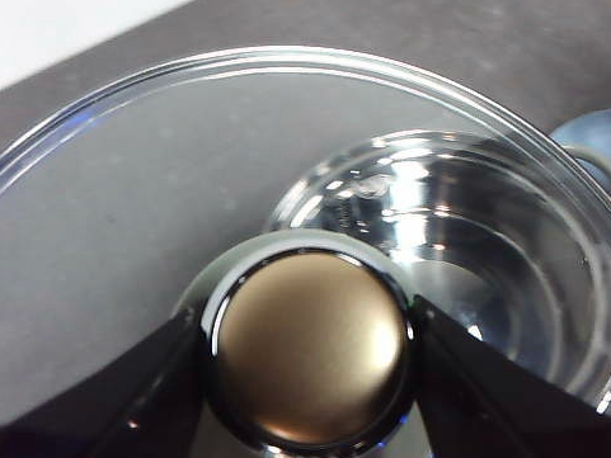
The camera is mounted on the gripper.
How far away does the lid at pixel [85, 223] sit from the point where this was shot? Use inches. Answer: 24.2 inches.
Estimate, in the real 3D scene, the distance from point [488, 411] to point [409, 439]. Use inches. Answer: 1.6 inches.
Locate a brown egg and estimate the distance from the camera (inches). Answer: I can't see the brown egg here.
